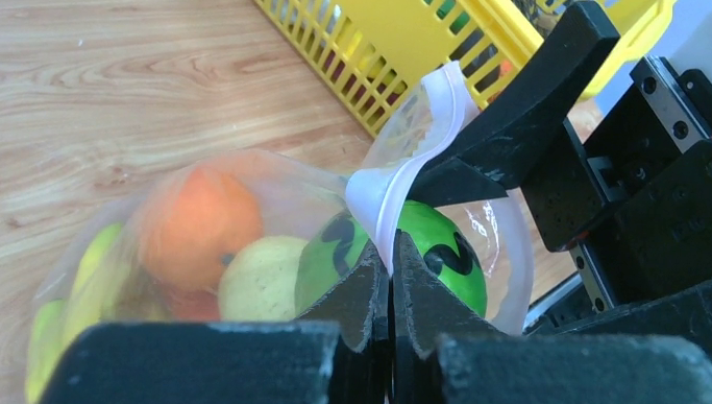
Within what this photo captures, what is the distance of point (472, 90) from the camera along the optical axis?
0.347m

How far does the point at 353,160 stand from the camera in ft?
1.581

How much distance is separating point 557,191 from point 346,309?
0.464 ft

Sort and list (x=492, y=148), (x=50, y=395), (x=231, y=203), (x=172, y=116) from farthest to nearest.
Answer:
(x=172, y=116) → (x=231, y=203) → (x=492, y=148) → (x=50, y=395)

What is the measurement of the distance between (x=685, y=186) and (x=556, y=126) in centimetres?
5.7

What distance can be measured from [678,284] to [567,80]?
3.03 inches

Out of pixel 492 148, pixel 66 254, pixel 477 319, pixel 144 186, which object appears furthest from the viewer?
pixel 144 186

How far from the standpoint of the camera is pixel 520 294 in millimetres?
216

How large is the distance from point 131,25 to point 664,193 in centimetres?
46.9

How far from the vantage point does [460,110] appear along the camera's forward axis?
0.165 metres

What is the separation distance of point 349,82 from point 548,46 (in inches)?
12.82

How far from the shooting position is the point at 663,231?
0.138 m

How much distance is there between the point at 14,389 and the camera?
317 millimetres

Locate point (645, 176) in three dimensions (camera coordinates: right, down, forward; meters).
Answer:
(0.109, -0.009, 0.159)

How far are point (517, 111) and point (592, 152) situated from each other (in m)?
0.044

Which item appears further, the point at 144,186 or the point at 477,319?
the point at 144,186

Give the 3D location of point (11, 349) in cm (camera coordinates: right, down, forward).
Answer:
(-22.9, 9.8, 32.4)

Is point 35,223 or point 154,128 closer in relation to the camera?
point 35,223

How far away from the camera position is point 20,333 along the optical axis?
1.077ft

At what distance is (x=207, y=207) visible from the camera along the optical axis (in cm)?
26.7

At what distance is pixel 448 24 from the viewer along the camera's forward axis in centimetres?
32.7

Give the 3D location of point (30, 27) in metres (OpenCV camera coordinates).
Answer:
(-0.280, -0.151, 0.407)
